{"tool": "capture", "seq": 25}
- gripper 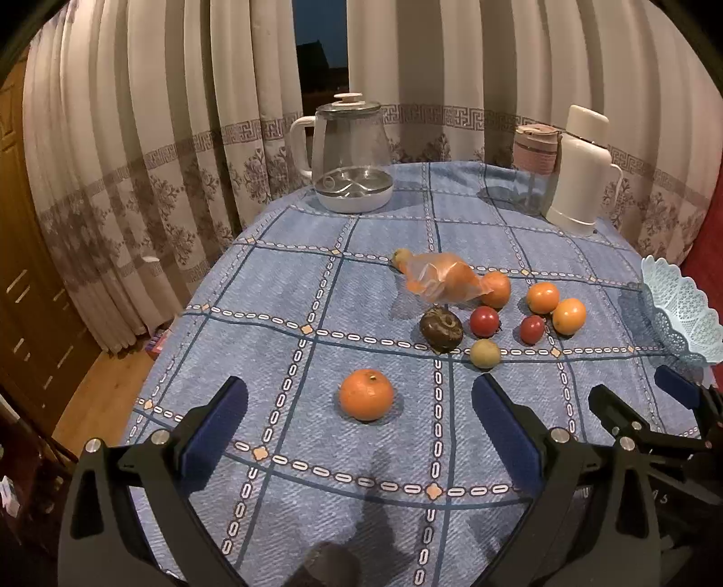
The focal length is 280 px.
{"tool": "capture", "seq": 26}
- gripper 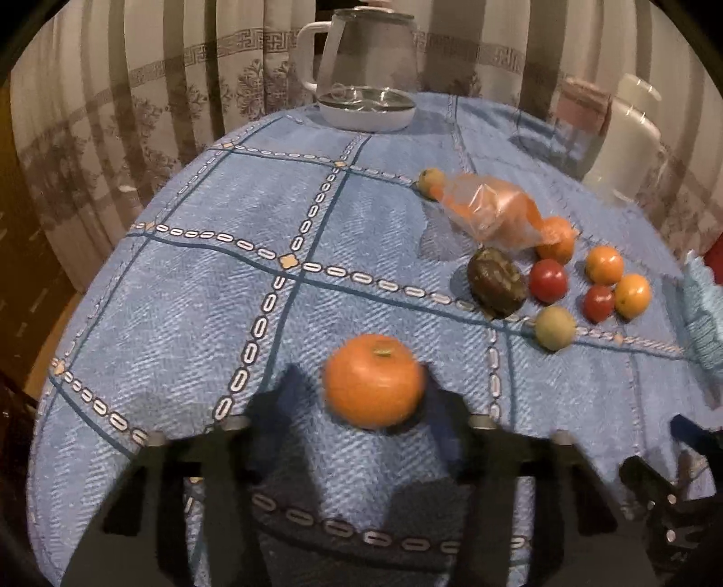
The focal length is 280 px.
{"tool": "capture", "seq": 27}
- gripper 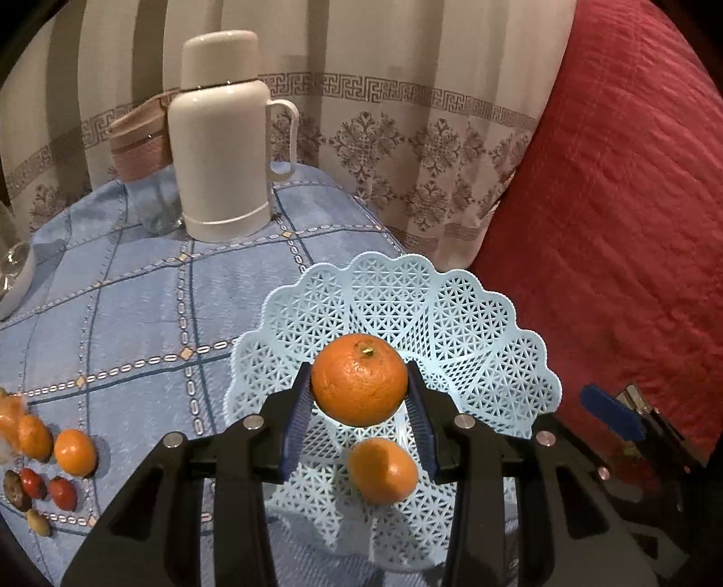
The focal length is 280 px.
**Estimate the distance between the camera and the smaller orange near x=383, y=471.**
130mm

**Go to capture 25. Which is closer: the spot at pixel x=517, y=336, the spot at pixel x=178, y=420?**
The spot at pixel x=178, y=420

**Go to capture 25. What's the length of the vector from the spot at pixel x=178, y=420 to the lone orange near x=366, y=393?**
162mm

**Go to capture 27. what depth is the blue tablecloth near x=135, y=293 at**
222mm

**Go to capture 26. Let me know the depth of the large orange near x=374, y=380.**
97mm

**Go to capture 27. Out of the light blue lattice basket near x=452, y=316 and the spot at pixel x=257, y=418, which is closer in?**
The spot at pixel x=257, y=418

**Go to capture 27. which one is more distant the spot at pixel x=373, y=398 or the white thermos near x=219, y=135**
The white thermos near x=219, y=135

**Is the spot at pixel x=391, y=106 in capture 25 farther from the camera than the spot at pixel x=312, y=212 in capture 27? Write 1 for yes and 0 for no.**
1

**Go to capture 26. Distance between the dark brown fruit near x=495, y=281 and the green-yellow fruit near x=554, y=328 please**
46mm

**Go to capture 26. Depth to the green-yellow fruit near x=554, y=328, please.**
128mm

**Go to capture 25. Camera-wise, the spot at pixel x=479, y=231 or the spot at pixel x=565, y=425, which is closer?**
The spot at pixel x=565, y=425

